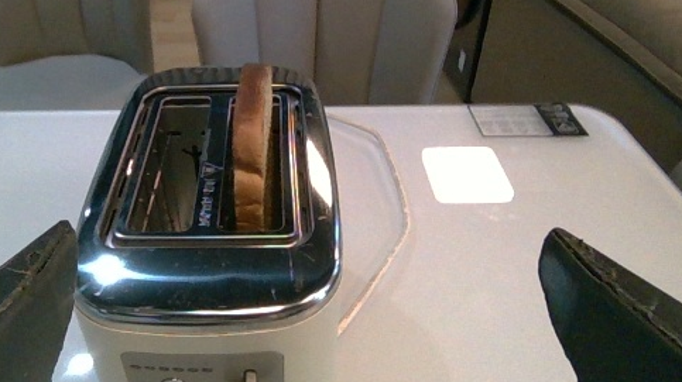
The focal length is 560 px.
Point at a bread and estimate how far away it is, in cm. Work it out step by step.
Location: (257, 144)
Edge pixels: (232, 145), (269, 147)
Apparent span = √((269 − 232)² + (147 − 145)²) = 37 px
Real span ≈ 2.2 cm
Depth = focal length × real span / apparent span = 560 × 2.2 / 37 = 33.3 cm
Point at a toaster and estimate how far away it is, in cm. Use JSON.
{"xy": [212, 298], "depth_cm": 27.6}
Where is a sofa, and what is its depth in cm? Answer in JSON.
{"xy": [600, 2], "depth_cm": 124.9}
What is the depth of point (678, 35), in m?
1.037
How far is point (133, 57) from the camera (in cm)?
144.7
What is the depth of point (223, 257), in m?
0.295
